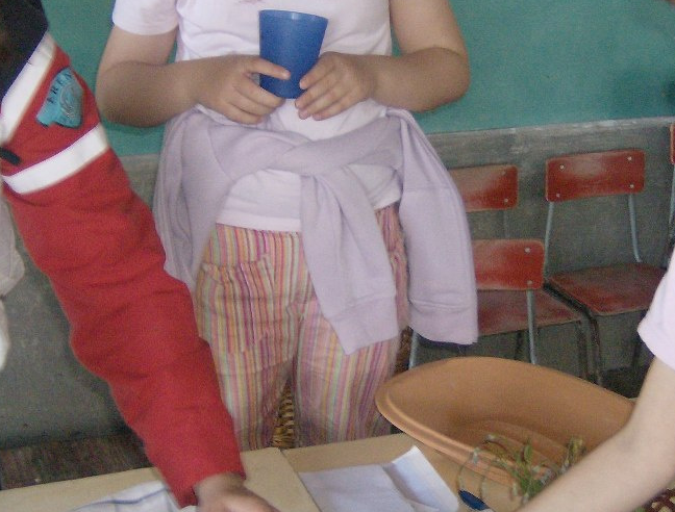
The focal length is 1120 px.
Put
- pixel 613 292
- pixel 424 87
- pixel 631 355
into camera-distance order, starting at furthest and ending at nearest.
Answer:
pixel 631 355, pixel 613 292, pixel 424 87

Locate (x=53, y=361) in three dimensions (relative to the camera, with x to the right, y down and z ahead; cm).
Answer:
(-91, 34, 365)

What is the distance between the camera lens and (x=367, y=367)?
7.38 ft

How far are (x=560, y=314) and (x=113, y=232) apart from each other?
213cm

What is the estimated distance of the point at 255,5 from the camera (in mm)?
2235

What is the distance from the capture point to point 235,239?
2.21 meters

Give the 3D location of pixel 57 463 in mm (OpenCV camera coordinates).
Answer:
(-878, 656, 3590)

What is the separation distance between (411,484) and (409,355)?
1.24 metres

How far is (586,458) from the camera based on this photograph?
127 centimetres

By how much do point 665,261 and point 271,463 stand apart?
2664 mm

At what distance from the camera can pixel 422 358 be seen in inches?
150

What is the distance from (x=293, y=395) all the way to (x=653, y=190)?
2162 millimetres

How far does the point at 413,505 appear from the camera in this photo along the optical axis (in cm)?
163

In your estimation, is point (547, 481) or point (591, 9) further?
point (591, 9)

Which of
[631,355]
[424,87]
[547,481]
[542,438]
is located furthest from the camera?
[631,355]

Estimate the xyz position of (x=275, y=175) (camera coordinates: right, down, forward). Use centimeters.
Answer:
(-12, -16, 219)

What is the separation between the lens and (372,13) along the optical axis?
229cm

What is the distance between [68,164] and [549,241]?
8.77 feet

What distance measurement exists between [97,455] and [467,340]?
5.49ft

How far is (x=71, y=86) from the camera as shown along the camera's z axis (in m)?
1.58

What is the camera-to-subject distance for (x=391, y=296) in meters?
2.22

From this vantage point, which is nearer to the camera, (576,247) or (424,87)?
(424,87)

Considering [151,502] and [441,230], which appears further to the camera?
[441,230]
